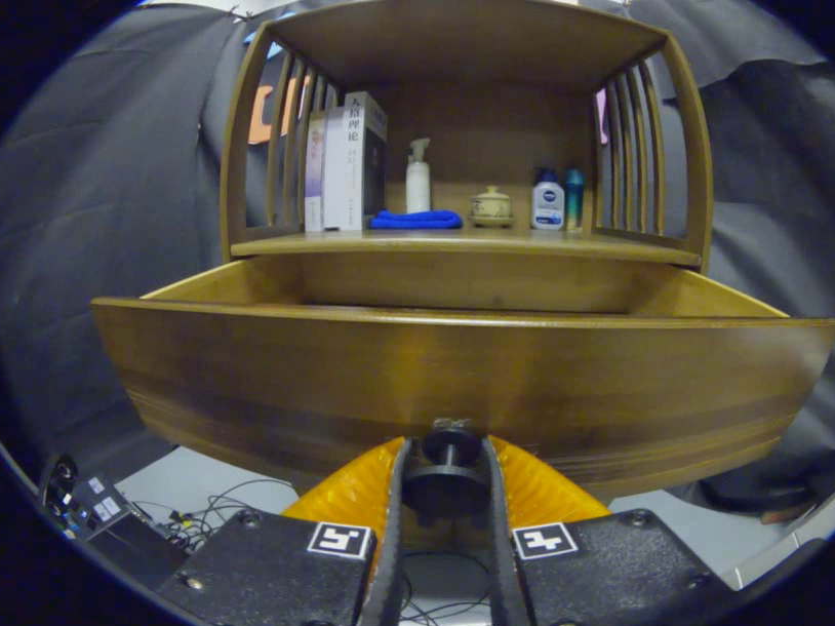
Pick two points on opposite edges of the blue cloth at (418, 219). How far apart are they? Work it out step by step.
Real size ≈ 13.9 cm
Opposite edges: (370, 219), (462, 219)
Apparent size = 462 - 370 = 92 px
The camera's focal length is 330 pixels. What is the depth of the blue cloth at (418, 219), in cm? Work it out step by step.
Depth = focal length * real size / apparent size = 330 * 13.9 / 92 = 49.9 cm
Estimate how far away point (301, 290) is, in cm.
40.0
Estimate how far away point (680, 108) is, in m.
0.24
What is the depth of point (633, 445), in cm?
14.6
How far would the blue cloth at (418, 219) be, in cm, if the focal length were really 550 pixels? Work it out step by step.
Depth = focal length * real size / apparent size = 550 * 13.9 / 92 = 83.1 cm
